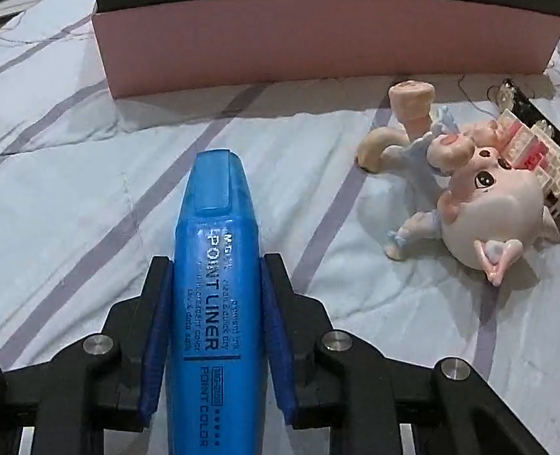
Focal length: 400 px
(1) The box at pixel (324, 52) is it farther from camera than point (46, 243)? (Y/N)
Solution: Y
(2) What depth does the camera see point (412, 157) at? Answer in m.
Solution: approximately 0.128 m
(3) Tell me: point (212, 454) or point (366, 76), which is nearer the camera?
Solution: point (212, 454)
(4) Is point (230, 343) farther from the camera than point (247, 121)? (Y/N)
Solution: N
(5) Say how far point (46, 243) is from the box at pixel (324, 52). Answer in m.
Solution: approximately 0.143 m
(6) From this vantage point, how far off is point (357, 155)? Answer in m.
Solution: approximately 0.153 m
